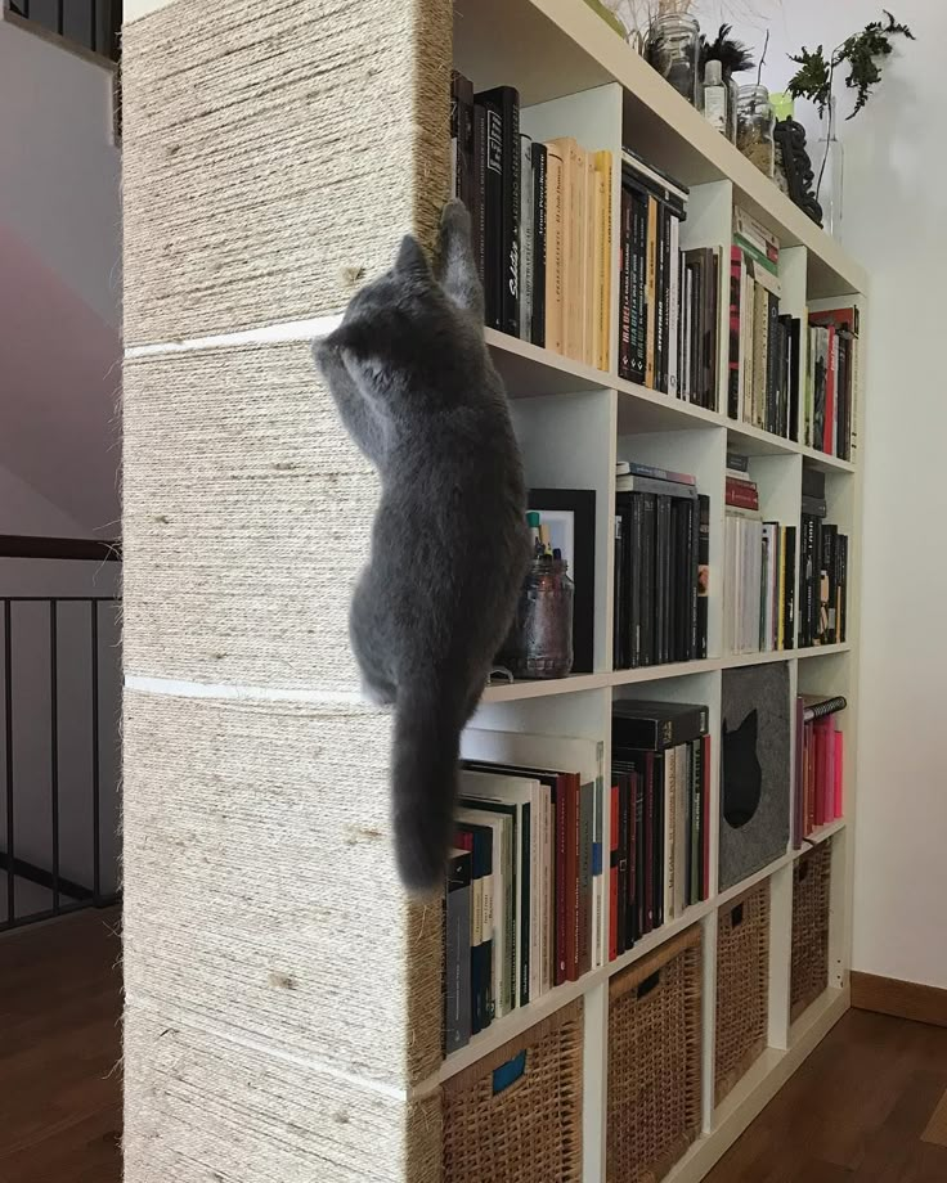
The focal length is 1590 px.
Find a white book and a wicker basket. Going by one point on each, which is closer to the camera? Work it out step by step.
White book: at (526, 238), depth: about 173.5 cm
Wicker basket: at (743, 985), depth: about 229.3 cm
Comparison: 173.5 < 229.3
Closer: white book
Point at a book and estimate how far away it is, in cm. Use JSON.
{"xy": [503, 205], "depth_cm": 168.9}
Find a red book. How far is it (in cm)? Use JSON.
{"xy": [561, 877], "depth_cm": 179.6}
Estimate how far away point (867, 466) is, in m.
2.688
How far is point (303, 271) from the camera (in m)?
1.570
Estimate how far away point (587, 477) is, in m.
1.849
